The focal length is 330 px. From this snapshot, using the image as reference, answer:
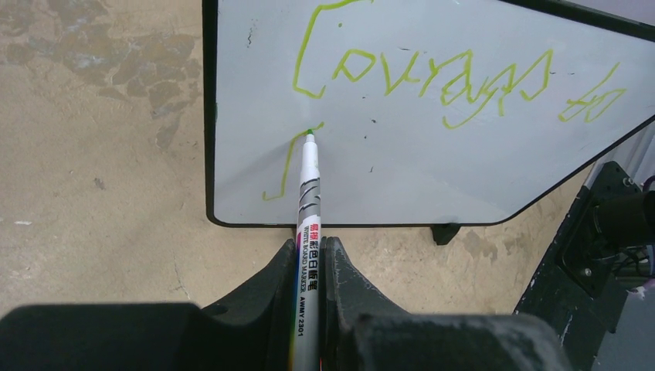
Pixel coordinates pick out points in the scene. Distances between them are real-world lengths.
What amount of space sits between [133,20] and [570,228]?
0.539m

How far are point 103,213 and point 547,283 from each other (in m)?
0.458

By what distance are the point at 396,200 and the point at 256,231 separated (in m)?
0.124

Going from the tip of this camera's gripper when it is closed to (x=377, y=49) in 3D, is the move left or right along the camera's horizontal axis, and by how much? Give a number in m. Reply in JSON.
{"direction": "right", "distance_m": 0.028}

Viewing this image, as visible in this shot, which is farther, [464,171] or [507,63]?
[464,171]

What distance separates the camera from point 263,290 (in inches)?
3.35

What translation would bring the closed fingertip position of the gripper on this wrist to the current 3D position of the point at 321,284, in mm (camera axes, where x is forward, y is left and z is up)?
(-43, -4, -6)

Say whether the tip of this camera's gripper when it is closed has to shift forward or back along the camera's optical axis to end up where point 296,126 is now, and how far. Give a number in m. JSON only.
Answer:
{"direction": "forward", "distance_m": 0.033}

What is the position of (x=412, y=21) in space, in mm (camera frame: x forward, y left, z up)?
(140, -34, 71)

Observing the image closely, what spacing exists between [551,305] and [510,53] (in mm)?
338

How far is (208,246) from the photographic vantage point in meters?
0.275

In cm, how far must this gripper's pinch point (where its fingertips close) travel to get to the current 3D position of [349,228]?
17.4

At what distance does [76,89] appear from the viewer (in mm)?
269

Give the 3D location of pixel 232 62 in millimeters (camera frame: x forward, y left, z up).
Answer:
(143, 44, 54)

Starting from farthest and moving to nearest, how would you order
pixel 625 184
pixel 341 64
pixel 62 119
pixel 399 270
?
pixel 625 184 > pixel 399 270 > pixel 62 119 > pixel 341 64

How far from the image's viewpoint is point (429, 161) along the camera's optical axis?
9.03 inches

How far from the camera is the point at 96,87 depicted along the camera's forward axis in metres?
0.274

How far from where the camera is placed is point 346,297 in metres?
0.078

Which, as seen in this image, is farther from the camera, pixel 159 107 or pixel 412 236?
pixel 412 236

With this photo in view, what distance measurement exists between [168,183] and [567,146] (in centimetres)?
31.2

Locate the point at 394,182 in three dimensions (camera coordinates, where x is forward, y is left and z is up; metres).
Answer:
(0.244, -0.045, 0.005)

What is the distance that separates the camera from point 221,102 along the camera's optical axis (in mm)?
159

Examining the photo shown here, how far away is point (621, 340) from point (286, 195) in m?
0.453

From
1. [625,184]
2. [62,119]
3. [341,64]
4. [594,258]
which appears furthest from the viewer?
[625,184]

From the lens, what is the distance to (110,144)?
0.268 metres

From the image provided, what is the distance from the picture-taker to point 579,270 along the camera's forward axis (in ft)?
1.303

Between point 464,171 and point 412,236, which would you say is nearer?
point 464,171
